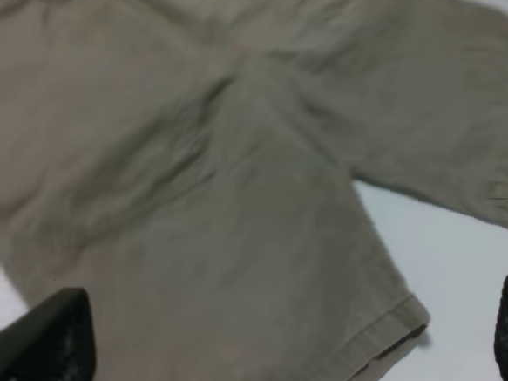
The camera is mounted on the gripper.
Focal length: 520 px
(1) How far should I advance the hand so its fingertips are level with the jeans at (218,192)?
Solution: 11 inches
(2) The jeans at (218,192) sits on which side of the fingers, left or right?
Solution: Left
